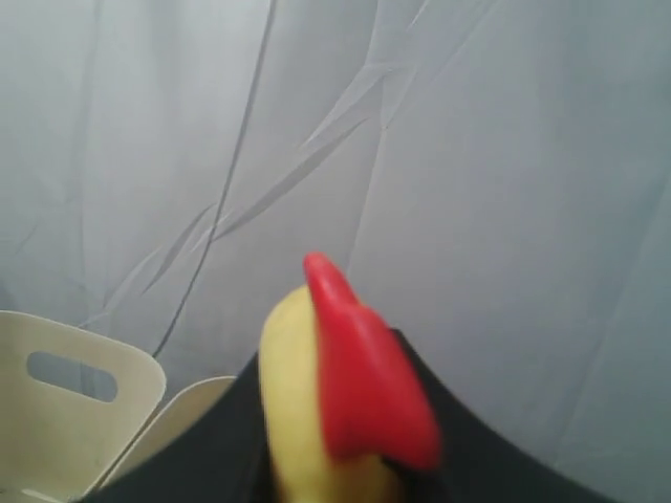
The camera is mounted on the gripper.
What's the depth to the spot at pixel 425,234?
=> 493 mm
Report the point-to-point distance between the spot at pixel 107,89 and the spot at pixel 375,480.
=> 532 mm
Camera distance of the spot at pixel 613,364?
=> 493 mm
Okay, the spot at pixel 375,480 versus the spot at pixel 107,89: which one's closer to the camera?
=> the spot at pixel 375,480
